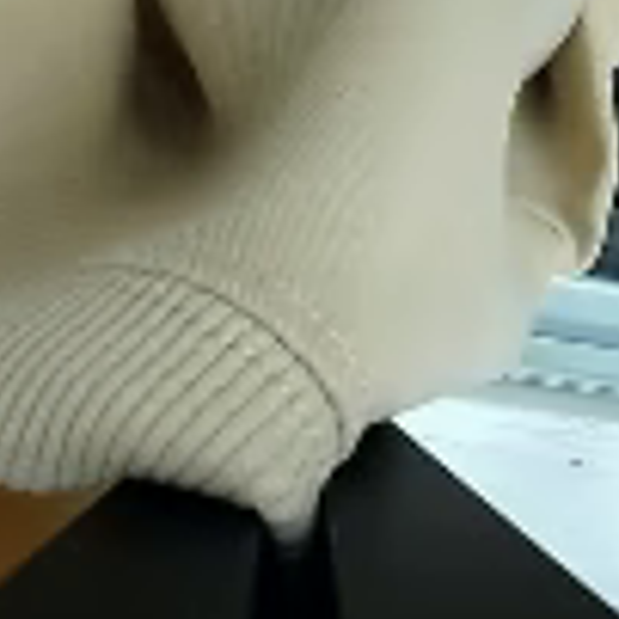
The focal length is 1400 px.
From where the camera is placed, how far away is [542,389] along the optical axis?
437 millimetres

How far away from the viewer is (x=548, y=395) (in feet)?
1.439

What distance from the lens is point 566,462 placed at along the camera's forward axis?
0.452 m

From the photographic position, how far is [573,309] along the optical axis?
42.4 cm

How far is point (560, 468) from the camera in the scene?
1.487ft

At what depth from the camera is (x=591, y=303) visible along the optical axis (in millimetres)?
423
